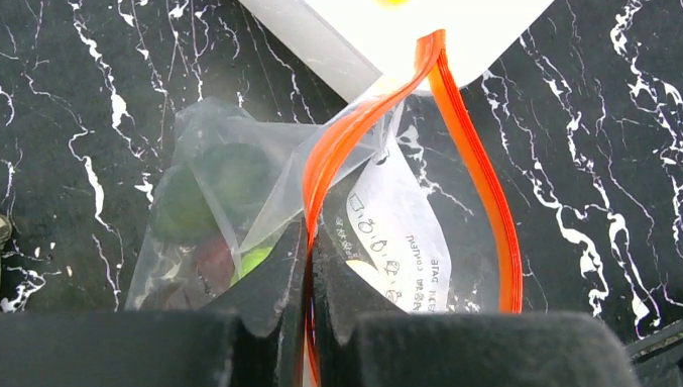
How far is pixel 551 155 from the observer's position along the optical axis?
412mm

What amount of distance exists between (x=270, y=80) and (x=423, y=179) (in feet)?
0.518

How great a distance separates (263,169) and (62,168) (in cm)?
16.1

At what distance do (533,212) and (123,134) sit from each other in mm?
360

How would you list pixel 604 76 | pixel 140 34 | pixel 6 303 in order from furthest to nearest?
pixel 604 76 > pixel 140 34 > pixel 6 303

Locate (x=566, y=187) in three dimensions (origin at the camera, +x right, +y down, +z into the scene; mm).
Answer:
(205, -6, 410)

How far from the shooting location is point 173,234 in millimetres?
343

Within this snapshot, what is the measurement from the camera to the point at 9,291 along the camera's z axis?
1.035ft

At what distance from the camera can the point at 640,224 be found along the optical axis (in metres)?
0.419

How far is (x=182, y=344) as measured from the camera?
0.106ft

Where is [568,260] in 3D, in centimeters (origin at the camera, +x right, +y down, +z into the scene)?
(20.2, 5.9, 40.2)

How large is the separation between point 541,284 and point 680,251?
0.146 m

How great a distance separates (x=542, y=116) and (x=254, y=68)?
0.880ft

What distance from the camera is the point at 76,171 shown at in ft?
1.098

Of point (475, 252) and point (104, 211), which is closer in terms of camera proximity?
point (104, 211)

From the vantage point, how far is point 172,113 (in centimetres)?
35.4

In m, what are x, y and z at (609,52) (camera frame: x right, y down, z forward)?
(0.264, -0.139, 0.438)

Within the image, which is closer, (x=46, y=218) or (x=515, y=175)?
(x=46, y=218)

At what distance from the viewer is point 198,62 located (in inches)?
14.28

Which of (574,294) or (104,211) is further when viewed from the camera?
(574,294)

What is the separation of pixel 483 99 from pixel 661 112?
18.5 cm

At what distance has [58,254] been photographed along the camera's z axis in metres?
0.325

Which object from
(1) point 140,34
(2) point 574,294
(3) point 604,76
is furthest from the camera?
(3) point 604,76
